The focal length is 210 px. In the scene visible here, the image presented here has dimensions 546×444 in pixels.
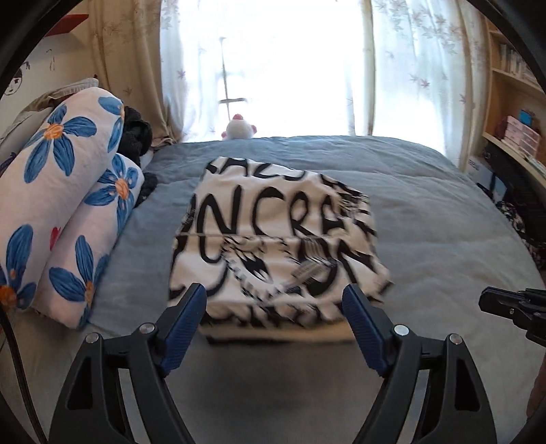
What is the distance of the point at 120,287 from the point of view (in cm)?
38.6

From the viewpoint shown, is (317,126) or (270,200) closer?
(270,200)

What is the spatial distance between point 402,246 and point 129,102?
1304 millimetres

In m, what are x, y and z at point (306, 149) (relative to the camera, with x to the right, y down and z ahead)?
(0.138, -0.330, 0.792)

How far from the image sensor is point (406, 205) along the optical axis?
20.53 inches

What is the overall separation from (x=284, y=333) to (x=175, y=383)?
0.209 meters

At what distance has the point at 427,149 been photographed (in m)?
0.815

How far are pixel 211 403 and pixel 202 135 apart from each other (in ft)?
3.850

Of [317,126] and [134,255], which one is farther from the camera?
[317,126]

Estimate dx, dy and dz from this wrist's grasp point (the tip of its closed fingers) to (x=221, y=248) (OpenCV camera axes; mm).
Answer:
(-65, -13, 137)

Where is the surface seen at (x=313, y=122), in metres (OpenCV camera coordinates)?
(0.217, -0.566, 0.972)

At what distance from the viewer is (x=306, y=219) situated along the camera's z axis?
1.018 feet

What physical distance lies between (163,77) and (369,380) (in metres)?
1.300

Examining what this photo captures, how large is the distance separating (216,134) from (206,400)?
1.153 metres

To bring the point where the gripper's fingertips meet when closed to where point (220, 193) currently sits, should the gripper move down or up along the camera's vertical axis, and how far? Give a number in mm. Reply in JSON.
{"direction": "up", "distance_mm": 91}

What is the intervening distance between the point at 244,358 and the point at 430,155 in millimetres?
1113

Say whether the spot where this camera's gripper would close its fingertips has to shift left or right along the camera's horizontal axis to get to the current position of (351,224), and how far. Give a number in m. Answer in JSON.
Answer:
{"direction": "right", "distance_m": 0.123}

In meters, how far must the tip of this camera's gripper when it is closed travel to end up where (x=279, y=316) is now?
0.117

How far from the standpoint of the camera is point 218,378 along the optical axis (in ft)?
0.876

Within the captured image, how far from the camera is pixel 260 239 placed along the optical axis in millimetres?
280

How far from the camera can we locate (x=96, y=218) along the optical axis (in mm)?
433

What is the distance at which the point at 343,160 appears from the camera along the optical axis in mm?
717

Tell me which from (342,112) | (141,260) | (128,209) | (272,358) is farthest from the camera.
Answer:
(342,112)

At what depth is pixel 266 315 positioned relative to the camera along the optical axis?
0.226 meters

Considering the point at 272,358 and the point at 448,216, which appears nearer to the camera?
the point at 272,358

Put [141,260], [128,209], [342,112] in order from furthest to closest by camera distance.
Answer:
[342,112]
[128,209]
[141,260]

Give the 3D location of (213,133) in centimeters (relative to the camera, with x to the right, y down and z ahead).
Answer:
(-32.4, -54.3, 103.9)
